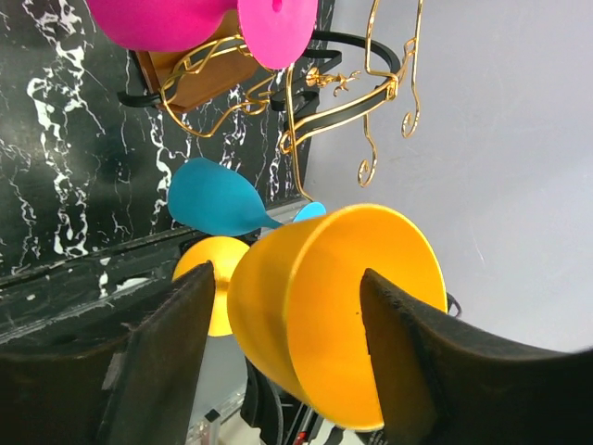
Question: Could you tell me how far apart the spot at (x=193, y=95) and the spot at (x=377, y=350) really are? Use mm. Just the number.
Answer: 468

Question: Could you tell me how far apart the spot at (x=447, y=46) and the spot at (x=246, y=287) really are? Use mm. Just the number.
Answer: 668

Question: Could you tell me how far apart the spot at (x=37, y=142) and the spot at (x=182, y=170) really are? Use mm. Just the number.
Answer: 153

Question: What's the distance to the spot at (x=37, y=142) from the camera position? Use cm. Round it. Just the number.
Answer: 38

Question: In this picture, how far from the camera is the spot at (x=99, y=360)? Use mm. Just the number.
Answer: 60

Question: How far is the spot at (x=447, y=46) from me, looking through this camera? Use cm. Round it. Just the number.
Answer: 64

